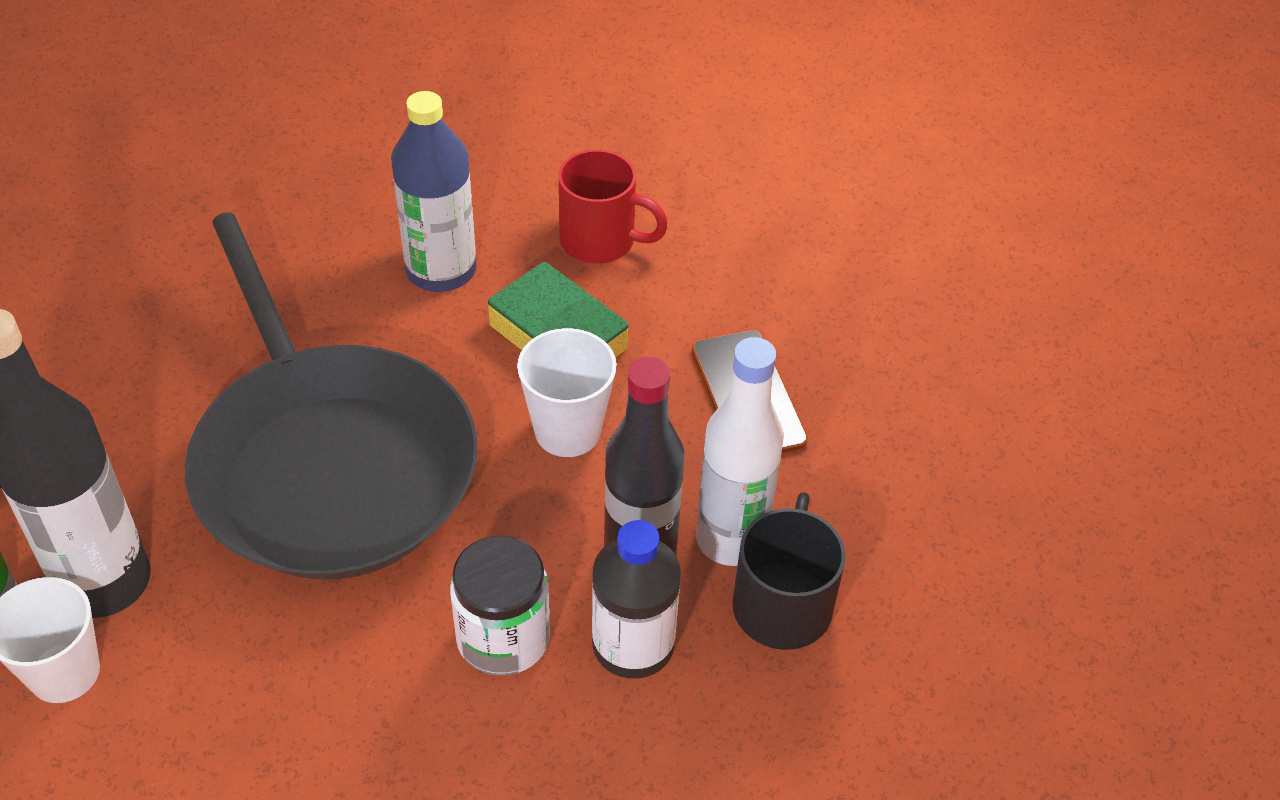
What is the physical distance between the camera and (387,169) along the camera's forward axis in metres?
1.555

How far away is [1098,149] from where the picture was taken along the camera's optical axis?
160.7 centimetres

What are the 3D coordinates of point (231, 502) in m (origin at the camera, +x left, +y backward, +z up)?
(0.343, -1.279, -0.086)

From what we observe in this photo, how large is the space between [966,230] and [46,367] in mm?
885

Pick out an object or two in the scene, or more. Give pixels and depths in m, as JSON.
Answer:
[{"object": "bottle", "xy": [433, 199], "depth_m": 1.356}]

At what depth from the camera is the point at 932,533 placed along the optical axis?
1283 mm

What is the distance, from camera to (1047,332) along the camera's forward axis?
4.709ft

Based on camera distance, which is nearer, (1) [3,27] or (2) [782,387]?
(2) [782,387]

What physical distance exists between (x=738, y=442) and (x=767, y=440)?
0.022m

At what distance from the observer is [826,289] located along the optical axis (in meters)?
1.463

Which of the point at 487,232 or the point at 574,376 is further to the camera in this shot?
the point at 487,232

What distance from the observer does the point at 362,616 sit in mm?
1216

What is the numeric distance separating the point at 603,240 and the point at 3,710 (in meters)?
0.664

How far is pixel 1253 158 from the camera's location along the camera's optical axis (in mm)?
1604

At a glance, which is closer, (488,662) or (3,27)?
(488,662)

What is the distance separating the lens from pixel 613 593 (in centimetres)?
111.0

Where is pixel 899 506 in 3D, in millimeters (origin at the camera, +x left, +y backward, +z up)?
(-222, -1300, -91)

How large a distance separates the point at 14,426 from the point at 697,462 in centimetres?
55.6
